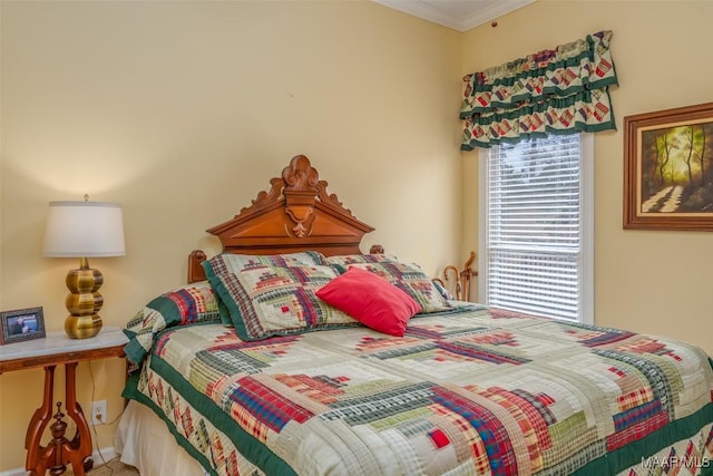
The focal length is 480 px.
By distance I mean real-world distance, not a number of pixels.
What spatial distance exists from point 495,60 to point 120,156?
9.37 ft

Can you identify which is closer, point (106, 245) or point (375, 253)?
point (106, 245)

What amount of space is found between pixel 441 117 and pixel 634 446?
9.68ft

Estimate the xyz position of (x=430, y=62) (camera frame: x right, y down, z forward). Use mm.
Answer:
(602, -1421, 3887)

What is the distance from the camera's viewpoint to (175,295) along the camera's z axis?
2.42 metres

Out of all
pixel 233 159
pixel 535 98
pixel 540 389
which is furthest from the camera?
pixel 535 98

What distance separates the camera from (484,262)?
3.96m

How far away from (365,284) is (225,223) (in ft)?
3.16

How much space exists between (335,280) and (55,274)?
4.58 ft

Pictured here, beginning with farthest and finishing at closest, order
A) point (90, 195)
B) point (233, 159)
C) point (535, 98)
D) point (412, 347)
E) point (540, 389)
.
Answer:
1. point (535, 98)
2. point (233, 159)
3. point (90, 195)
4. point (412, 347)
5. point (540, 389)

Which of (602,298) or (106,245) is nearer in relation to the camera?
(106,245)

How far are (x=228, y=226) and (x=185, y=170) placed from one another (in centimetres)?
41

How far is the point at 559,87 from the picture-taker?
3.28 metres

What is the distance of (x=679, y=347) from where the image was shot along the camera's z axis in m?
1.94

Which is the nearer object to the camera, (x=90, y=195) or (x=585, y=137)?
(x=90, y=195)

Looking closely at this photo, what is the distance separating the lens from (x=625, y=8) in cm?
302

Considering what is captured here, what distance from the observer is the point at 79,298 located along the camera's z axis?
222 centimetres

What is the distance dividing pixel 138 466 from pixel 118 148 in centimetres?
161

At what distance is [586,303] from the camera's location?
328 centimetres

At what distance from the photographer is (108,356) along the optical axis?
213 cm

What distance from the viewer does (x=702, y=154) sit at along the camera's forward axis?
106 inches

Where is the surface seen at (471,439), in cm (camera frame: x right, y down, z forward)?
(29, 51, 121)

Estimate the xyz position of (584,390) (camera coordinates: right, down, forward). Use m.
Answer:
(0.71, 0.48, 1.49)
